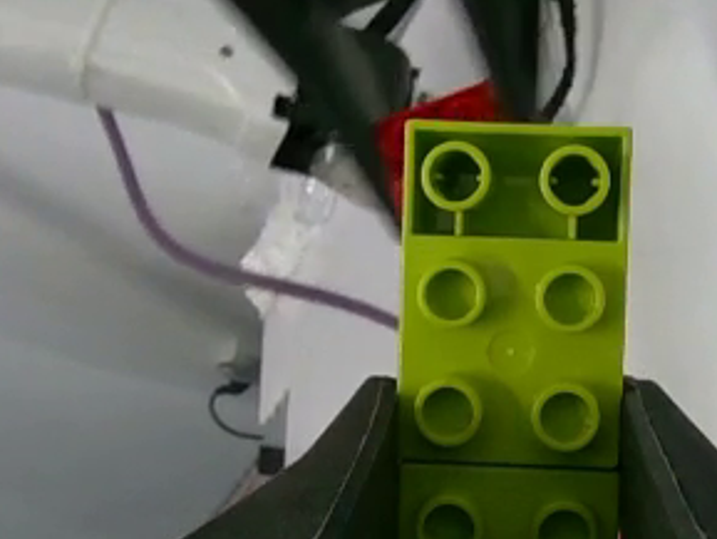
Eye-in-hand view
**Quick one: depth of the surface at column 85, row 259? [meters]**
1.330 m

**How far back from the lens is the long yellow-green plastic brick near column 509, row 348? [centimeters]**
13.3 cm

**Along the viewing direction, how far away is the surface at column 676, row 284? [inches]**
17.4 in

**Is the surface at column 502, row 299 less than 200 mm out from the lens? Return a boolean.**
true

